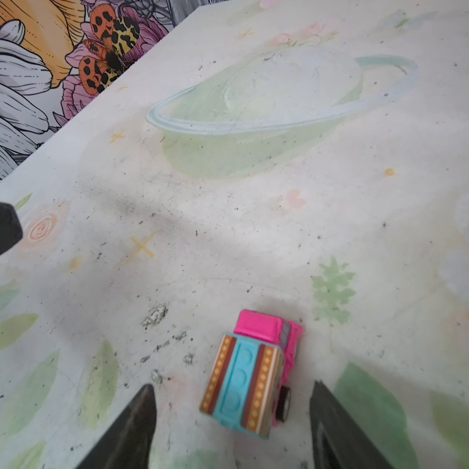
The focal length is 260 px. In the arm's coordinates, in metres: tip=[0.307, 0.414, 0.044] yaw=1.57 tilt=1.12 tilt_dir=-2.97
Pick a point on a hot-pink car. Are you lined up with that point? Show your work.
Hot-pink car: at (249, 374)
Spot straight below the gripper: (230, 398)
Offset right in the image ~ 0.008 m
Offset up in the image ~ 0.007 m
Image right, in the arm's axes = (cos(yaw), sin(yaw)) = (cos(1.57), sin(1.57)) = (0.001, 1.000)
Image up, in the arm's axes = (-sin(yaw), cos(yaw)) = (-1.000, 0.001)
Move = offset right * image right + offset up * image up = 0.008 * (0.001, 1.000) + 0.007 * (-1.000, 0.001) = (-0.007, 0.008) m
Target = tip + move = (0.307, 0.414) + (-0.007, 0.008) = (0.300, 0.422) m
Distance to move = sqrt((-0.007)**2 + 0.008**2) = 0.011 m
Lined up (within 0.02 m)? 0.011 < 0.02, so yes
